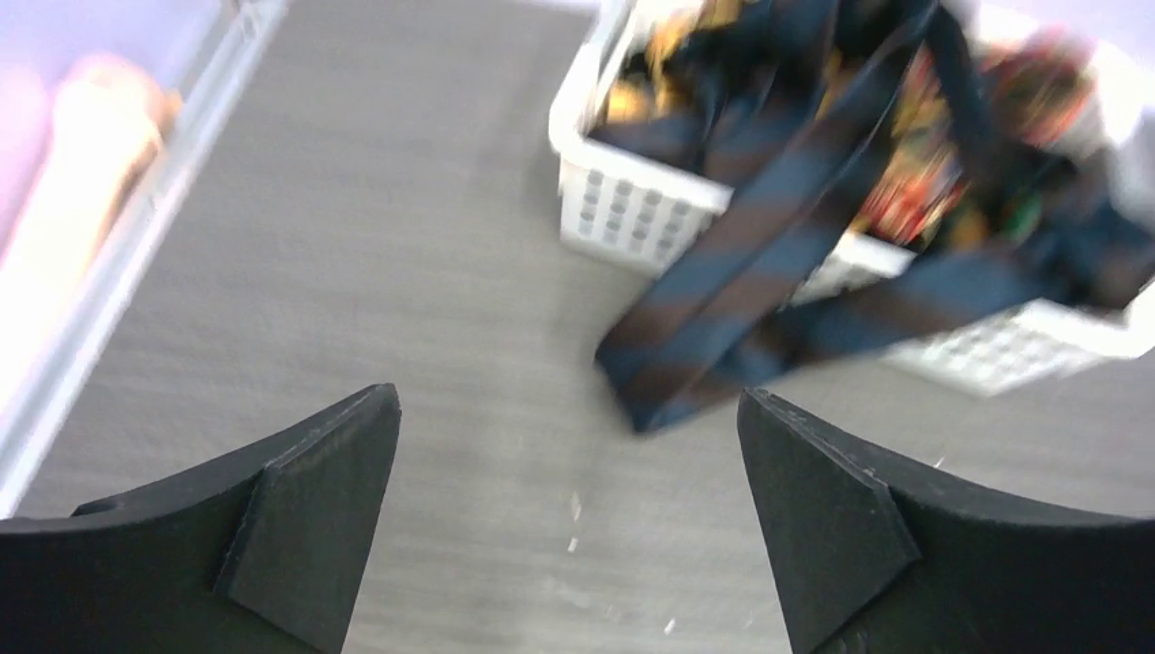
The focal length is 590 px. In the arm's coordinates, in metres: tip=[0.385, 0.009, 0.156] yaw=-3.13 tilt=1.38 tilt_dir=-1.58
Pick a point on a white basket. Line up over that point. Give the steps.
White basket: at (639, 207)
Going straight down, the gripper lands at: (537, 516)
Error right in the image: about 0.044 m
Error up in the image: about 0.140 m
Image right, in the arm's axes = (cos(yaw), sin(yaw)) = (cos(-3.13), sin(-3.13)) = (-1.000, -0.012)
Image up, in the arm's axes = (-sin(yaw), cos(yaw)) = (0.012, -1.000)
Move = error right * image right + error up * image up = 0.044 * (-1.000, -0.012) + 0.140 * (0.012, -1.000) = (-0.042, -0.141) m
Target = tip + move = (0.385, 0.009) + (-0.042, -0.141) = (0.343, -0.132) m
Length of the move = sqrt((-0.042)^2 + (-0.141)^2) = 0.147 m
Already lined up (within 0.02 m)? 0.147 >= 0.02, so no
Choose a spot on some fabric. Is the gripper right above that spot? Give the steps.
Fabric: at (711, 334)
Going straight down, the gripper lands at: (537, 516)
Error right in the image: about 0.070 m
Error up in the image: about 0.065 m
Image right, in the arm's axes = (cos(yaw), sin(yaw)) = (cos(-3.13), sin(-3.13)) = (-1.000, -0.012)
Image up, in the arm's axes = (-sin(yaw), cos(yaw)) = (0.012, -1.000)
Move = error right * image right + error up * image up = 0.070 * (-1.000, -0.012) + 0.065 * (0.012, -1.000) = (-0.069, -0.066) m
Target = tip + move = (0.385, 0.009) + (-0.069, -0.066) = (0.316, -0.057) m
Length of the move = sqrt((-0.069)^2 + (-0.066)^2) = 0.095 m
Lined up (within 0.02 m)? 0.095 >= 0.02, so no
